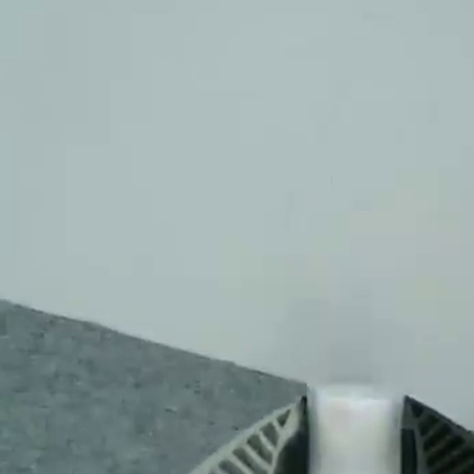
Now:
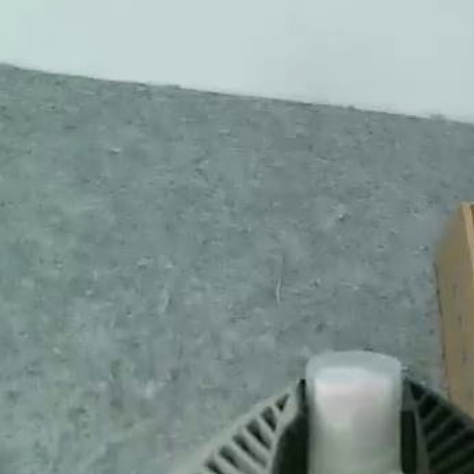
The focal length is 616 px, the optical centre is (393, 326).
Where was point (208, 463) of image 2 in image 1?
on the gripper
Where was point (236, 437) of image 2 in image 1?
on the gripper
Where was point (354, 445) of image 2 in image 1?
moved
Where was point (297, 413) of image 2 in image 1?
on the gripper
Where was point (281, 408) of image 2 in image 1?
on the gripper
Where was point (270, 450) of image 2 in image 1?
on the gripper
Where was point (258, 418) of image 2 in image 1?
on the gripper
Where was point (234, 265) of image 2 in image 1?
out of view
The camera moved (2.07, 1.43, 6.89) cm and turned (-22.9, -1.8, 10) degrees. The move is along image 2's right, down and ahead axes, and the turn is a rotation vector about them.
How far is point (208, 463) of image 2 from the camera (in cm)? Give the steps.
In image 1: it moves with the camera, so can't triangulate
Estimated depth ≈ 10.2 cm
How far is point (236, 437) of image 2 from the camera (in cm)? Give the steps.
In image 1: it moves with the camera, so can't triangulate
Estimated depth ≈ 10.9 cm
